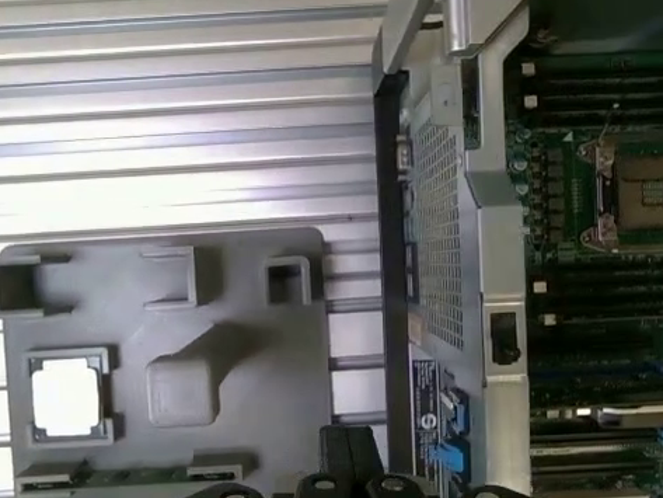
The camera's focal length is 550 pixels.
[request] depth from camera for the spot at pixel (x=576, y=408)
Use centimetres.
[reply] 29.6cm.
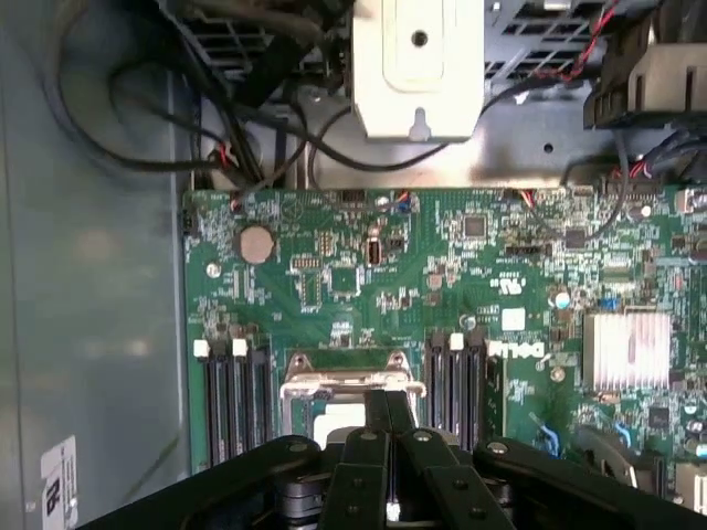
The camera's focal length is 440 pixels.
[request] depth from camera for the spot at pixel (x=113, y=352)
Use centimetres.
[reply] 17.1cm.
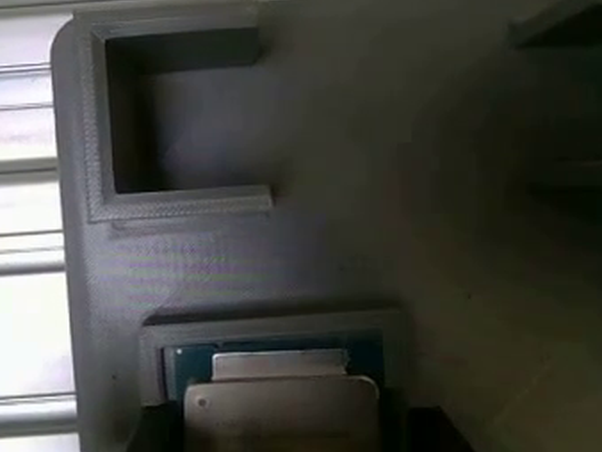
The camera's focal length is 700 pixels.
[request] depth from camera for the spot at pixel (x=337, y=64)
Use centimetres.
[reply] 16.2cm.
